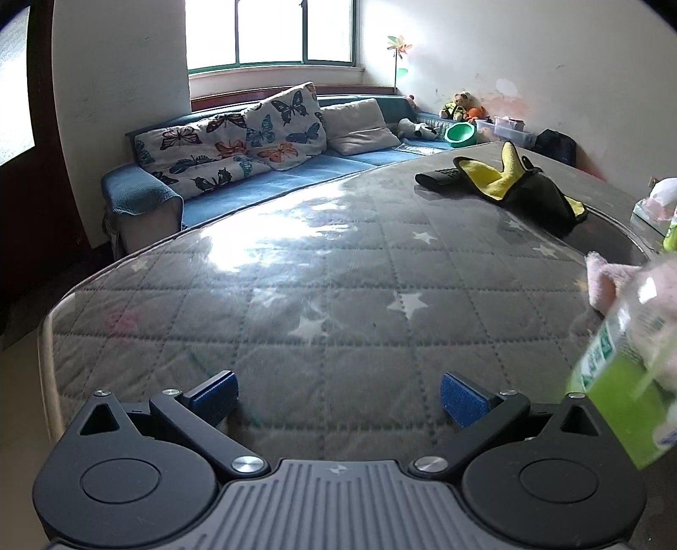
Along the camera's viewing axis, the surface at (482, 437) is 6.9 cm out.
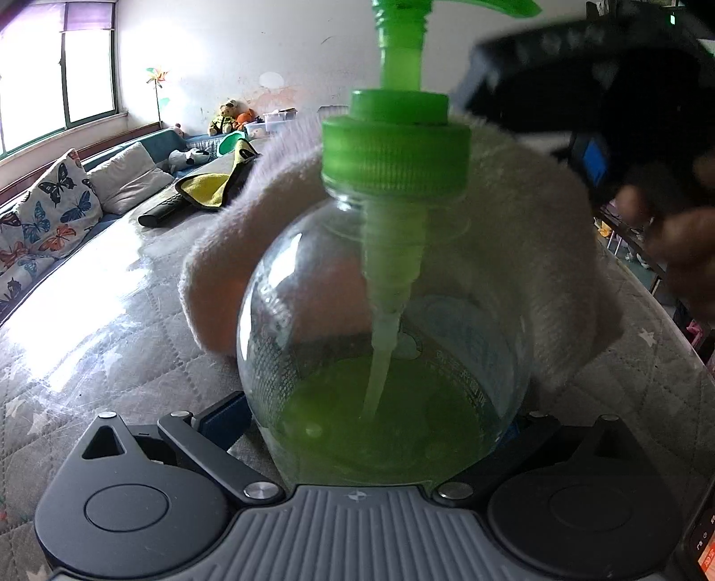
Along the camera's viewing axis, the surface at (228, 408) is 11.4 cm out.
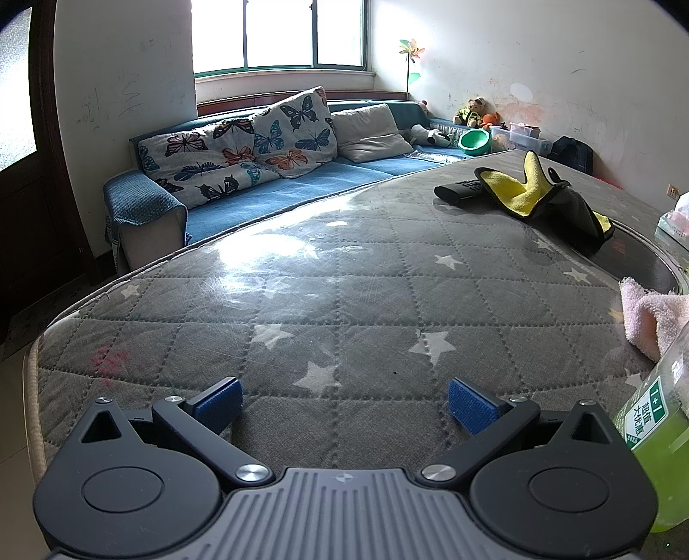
Along the camera's viewing axis, the surface at (499, 270) is 25.1 cm out.
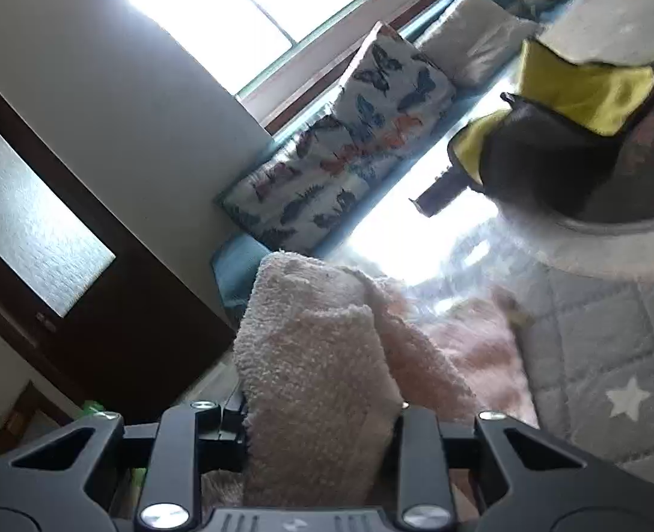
Along the camera's viewing axis, the surface at (454, 277) is 36.4 cm out.
